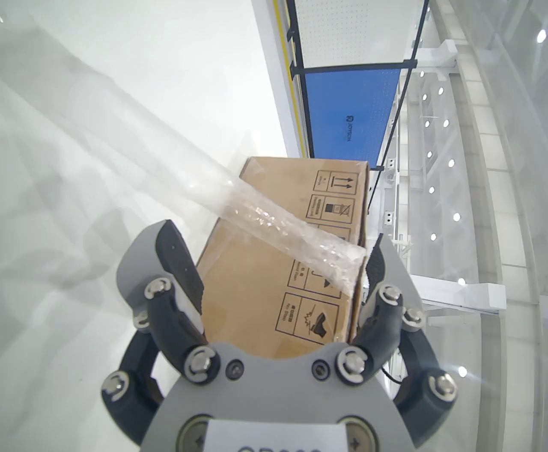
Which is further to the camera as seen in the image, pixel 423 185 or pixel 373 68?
pixel 423 185

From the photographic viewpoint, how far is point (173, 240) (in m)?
0.105

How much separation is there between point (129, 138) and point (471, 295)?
6.385m

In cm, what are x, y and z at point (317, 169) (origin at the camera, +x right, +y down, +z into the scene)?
(5.0, -7.2, 25.9)

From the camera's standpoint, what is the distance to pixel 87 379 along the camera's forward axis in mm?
131

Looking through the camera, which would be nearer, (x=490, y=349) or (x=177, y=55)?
(x=177, y=55)

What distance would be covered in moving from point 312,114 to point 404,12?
119.4 cm

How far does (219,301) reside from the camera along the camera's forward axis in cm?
19.4

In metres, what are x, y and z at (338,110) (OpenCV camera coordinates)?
(0.689, -1.326, 2.295)

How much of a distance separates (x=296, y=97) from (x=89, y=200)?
8.377ft

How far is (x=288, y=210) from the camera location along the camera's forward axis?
0.237 meters

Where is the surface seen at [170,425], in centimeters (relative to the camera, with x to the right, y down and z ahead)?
(-2.8, 5.2, 5.0)

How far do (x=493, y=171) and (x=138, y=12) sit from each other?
708.6cm

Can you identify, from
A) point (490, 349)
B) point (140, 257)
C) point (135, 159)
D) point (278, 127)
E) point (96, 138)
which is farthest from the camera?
point (490, 349)

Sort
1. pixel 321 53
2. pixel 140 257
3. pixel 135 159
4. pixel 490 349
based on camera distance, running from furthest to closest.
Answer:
pixel 490 349, pixel 321 53, pixel 135 159, pixel 140 257

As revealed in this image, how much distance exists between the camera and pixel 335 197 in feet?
0.754

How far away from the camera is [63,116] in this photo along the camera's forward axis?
4.08 inches

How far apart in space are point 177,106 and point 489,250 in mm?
6785

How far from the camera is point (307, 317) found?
6.68 inches

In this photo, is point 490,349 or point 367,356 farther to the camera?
point 490,349

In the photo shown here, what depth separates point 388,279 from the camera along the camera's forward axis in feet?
0.291

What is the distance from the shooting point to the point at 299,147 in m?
2.598

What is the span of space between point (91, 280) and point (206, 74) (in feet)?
0.689
